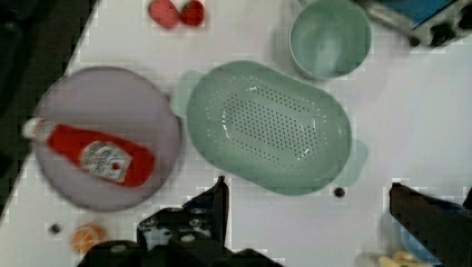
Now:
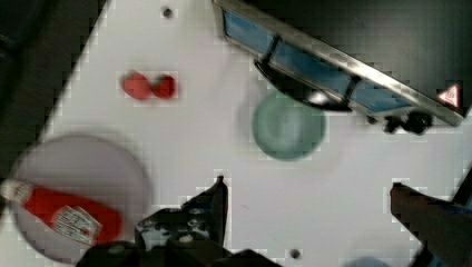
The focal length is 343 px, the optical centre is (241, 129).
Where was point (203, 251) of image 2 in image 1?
on the gripper
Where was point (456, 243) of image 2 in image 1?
on the gripper
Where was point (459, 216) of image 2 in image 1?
on the gripper
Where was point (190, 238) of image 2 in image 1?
on the gripper
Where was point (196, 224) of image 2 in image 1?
on the gripper
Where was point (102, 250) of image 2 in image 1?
on the gripper
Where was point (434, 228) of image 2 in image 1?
on the gripper
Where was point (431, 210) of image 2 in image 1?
on the gripper
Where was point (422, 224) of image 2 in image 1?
on the gripper
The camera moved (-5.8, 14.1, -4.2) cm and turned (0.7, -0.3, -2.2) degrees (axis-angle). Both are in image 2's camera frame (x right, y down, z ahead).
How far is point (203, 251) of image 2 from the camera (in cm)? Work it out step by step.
In image 1: it moves with the camera, so can't triangulate
Depth ≈ 9.6 cm
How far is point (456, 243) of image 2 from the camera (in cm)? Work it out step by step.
In image 1: it moves with the camera, so can't triangulate
Depth ≈ 12.1 cm
